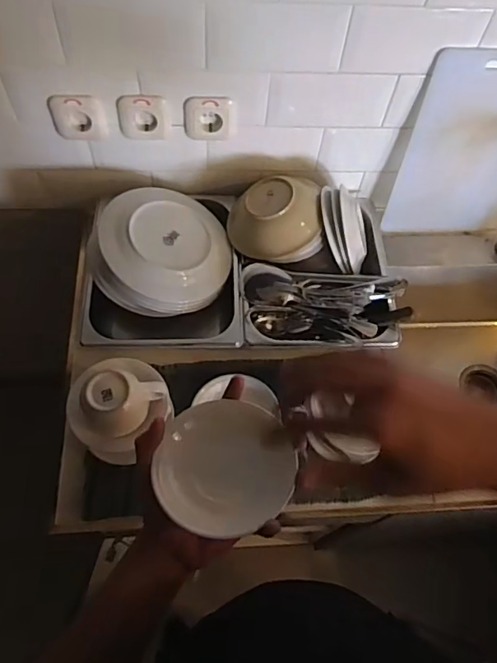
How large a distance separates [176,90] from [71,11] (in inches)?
6.84

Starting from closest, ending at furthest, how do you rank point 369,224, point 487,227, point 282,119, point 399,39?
1. point 399,39
2. point 282,119
3. point 369,224
4. point 487,227

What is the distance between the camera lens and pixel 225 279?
87.4cm

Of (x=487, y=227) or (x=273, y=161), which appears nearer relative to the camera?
(x=273, y=161)

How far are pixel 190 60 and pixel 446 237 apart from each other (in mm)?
609

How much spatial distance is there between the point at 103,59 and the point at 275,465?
24.33 inches

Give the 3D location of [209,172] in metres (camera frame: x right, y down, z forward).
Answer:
(-0.072, -0.294, 0.917)

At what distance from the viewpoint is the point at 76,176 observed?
90.8 centimetres

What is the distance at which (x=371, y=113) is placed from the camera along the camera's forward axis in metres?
0.825

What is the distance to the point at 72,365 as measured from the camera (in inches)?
33.68

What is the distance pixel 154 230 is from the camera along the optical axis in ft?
2.683

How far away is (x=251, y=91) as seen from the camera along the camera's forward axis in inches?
30.67

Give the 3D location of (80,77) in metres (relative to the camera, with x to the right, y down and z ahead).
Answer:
(-0.250, -0.377, 0.739)

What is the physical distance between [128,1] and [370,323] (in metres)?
0.590

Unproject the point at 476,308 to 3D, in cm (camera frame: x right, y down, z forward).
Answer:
(59.5, -5.9, 129.6)

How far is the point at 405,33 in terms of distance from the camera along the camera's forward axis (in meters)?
0.716

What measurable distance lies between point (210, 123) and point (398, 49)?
0.307m

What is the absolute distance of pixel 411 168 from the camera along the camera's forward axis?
0.897 m

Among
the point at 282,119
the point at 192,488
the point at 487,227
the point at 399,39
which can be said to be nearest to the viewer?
the point at 192,488

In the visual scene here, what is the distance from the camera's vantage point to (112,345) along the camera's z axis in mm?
815

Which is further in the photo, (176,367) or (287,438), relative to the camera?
(176,367)

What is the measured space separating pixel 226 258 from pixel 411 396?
1.914 feet

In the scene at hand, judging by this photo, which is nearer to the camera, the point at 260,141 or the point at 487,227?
the point at 260,141
